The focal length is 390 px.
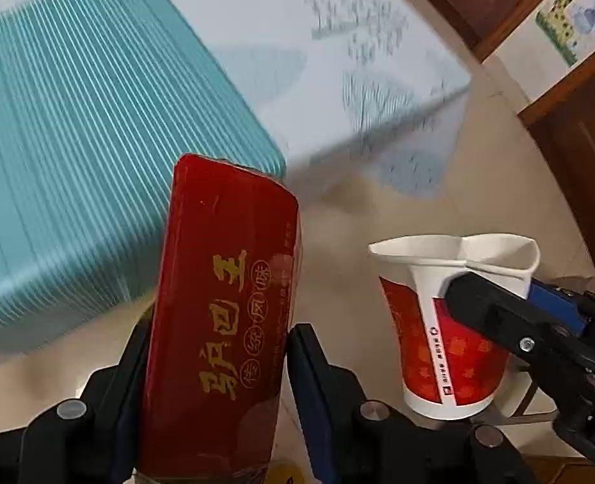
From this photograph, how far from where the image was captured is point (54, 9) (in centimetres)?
21.7

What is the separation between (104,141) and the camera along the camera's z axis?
0.668ft

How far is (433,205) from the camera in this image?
3.863 feet

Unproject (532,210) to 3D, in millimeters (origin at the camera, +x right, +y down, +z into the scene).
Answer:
(980, -122, 1411)

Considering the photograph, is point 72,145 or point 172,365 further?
point 72,145

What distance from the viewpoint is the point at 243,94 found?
0.246m

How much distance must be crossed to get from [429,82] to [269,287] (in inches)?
11.71

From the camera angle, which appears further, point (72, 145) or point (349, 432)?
point (72, 145)

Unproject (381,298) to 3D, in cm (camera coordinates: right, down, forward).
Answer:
(22.4, 14.6, 101.3)

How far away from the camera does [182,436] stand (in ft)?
0.258

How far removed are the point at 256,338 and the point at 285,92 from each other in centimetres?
20.6

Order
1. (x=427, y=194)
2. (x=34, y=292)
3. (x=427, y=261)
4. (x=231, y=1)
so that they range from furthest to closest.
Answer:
(x=427, y=194) → (x=231, y=1) → (x=34, y=292) → (x=427, y=261)

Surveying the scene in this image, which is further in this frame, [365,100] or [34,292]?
[365,100]

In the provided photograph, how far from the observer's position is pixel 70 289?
0.637ft

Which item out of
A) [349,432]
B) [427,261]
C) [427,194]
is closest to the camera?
[349,432]

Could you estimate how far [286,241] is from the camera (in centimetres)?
10.4

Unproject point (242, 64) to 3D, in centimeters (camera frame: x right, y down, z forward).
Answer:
(-3.4, -12.3, 25.4)

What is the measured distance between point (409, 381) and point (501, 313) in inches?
2.46

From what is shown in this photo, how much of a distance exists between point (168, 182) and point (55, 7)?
0.593ft

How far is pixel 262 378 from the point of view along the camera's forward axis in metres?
0.093

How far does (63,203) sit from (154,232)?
0.177ft

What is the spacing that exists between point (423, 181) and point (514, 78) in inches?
59.65

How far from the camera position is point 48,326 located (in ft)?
0.784
